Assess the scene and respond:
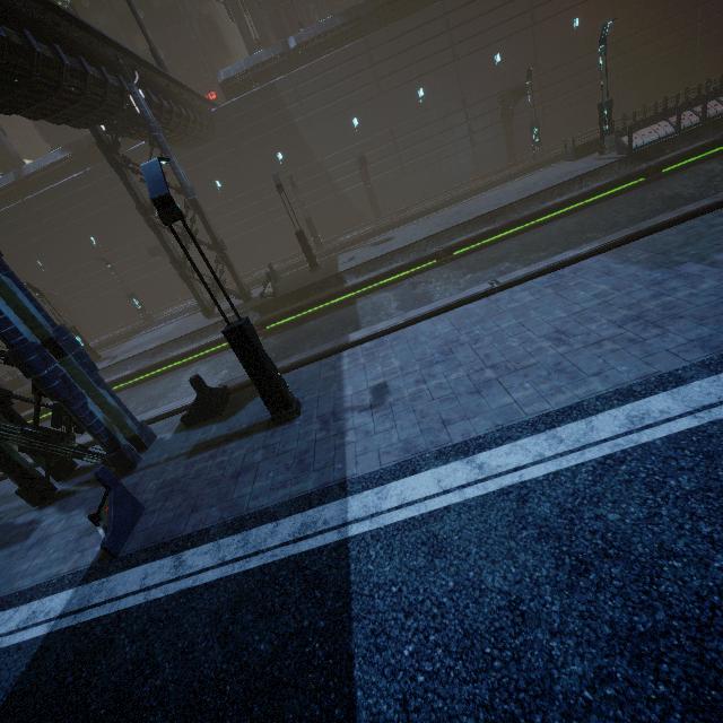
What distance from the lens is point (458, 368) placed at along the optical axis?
25.0 feet

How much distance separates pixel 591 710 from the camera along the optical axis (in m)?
2.89

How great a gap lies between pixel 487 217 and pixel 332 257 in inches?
391

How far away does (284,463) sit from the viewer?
7.05 meters

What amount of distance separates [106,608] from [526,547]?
6272 millimetres

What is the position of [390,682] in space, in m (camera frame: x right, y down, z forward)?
(0.28, 3.13, 3.52)

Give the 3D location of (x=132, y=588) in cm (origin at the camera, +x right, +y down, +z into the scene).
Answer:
(-365, 362, 577)

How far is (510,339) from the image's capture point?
7828mm

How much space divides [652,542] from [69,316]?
4302cm

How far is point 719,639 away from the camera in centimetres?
296

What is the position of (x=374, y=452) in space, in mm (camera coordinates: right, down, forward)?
(229, 1605, 6379)

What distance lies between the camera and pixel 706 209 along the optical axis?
10.7 m

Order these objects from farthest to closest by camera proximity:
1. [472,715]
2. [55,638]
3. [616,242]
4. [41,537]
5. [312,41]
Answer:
[312,41], [616,242], [41,537], [55,638], [472,715]

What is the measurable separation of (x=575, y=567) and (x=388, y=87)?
33.4m

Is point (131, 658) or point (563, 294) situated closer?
point (131, 658)

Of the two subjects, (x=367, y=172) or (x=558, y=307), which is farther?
(x=367, y=172)

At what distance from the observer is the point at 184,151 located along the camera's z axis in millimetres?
28797

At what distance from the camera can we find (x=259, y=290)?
76.4 feet

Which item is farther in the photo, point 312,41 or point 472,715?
point 312,41

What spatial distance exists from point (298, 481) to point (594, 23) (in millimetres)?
39027

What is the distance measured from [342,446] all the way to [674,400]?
5.15 metres

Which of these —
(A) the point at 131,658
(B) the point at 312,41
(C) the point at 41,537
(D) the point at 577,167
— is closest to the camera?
(A) the point at 131,658

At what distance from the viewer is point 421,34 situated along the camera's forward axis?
26.5 metres
